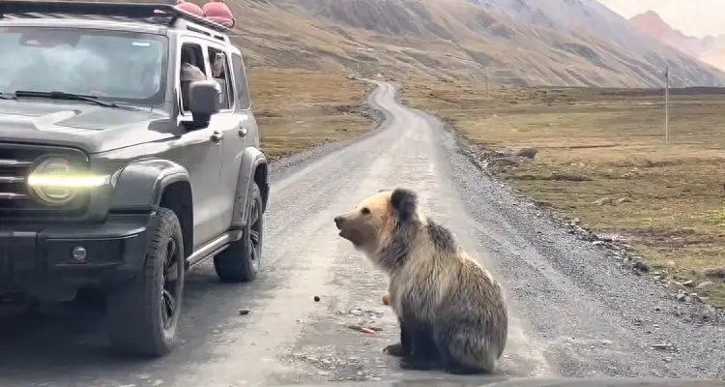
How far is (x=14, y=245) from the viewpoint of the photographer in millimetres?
5379

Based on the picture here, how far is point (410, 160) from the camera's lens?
1139 inches

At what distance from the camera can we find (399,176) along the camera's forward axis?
22.7 metres

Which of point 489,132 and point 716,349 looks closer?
point 716,349

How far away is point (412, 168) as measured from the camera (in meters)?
25.3

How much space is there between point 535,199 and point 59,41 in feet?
42.5

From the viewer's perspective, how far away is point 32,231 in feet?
17.9

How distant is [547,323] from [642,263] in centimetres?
383

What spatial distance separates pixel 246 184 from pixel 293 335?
2.09m

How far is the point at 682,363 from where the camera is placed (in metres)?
6.89

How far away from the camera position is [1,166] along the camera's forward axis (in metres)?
5.55

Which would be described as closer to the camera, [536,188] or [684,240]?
[684,240]

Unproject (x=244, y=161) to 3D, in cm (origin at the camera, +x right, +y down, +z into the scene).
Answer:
(-110, -30, 895)

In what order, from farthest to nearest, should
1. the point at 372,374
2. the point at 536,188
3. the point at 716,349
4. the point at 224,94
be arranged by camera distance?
the point at 536,188, the point at 224,94, the point at 716,349, the point at 372,374

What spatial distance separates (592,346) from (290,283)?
3.22 metres

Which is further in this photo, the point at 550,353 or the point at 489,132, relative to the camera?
the point at 489,132

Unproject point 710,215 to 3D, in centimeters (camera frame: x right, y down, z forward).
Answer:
(603, 38, 1675)

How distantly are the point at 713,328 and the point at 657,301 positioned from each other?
1.11 meters

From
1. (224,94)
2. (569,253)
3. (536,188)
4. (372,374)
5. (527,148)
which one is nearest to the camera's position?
(372,374)

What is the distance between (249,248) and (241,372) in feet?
10.6

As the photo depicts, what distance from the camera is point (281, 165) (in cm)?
2577

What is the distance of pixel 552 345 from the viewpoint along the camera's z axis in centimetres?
720

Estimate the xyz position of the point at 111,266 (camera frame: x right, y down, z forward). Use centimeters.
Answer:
(-145, 42, 557)
